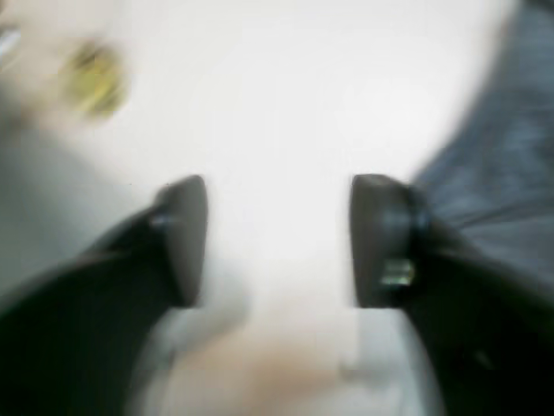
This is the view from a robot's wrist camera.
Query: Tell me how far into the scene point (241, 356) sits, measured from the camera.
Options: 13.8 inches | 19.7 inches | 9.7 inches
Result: 13.8 inches
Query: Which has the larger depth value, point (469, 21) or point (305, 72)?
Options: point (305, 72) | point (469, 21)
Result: point (305, 72)
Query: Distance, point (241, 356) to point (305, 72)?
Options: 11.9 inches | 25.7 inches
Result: 11.9 inches
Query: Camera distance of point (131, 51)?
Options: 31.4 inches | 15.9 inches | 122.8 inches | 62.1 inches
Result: 15.9 inches
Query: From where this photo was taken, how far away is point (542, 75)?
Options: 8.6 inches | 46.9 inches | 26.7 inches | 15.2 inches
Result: 8.6 inches
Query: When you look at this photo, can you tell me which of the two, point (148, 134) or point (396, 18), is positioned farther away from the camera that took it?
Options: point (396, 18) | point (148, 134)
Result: point (148, 134)
